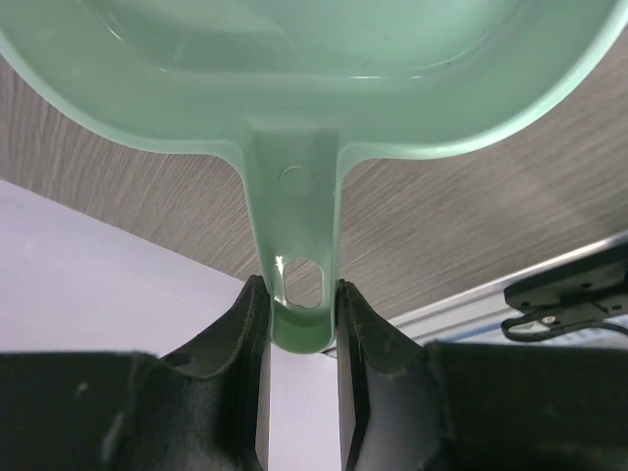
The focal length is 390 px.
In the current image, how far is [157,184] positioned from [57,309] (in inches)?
5.98

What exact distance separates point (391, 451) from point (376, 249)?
0.198 m

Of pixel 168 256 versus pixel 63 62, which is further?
pixel 168 256

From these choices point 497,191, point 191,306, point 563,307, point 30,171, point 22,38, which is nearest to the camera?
point 22,38

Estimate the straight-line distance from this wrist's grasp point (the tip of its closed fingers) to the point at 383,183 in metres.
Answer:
0.081

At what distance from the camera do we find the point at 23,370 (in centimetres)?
3.2

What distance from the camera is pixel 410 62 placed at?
102 mm

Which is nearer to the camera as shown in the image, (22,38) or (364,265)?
(22,38)

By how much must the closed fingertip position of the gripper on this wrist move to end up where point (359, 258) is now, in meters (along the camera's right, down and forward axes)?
(0.034, -0.004, 0.116)

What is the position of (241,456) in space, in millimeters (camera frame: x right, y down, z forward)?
(-14, 43, 75)

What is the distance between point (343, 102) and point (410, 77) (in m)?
0.020

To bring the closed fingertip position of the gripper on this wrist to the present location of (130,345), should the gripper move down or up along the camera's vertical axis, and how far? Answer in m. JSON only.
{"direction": "down", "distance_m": 0.070}

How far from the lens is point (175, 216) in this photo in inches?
9.88

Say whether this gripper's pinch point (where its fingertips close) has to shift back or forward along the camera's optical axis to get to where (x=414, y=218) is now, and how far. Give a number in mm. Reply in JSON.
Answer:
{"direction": "forward", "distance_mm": 73}

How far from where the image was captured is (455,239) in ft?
0.768

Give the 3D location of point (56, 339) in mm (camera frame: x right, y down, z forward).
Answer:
(-194, 76, 285)

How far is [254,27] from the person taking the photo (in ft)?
0.328

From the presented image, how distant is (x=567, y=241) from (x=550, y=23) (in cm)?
17.4

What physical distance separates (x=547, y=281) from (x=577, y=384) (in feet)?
0.857

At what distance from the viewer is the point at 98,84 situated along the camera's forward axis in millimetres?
95

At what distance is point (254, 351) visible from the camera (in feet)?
0.276

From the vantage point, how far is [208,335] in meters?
0.088

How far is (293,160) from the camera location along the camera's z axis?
100 millimetres

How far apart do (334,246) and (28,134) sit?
0.193 metres

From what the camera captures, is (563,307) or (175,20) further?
(563,307)

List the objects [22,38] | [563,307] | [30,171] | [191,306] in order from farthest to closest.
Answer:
1. [191,306]
2. [563,307]
3. [30,171]
4. [22,38]

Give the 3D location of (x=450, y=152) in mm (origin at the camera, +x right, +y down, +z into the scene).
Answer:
(33, -20, 92)
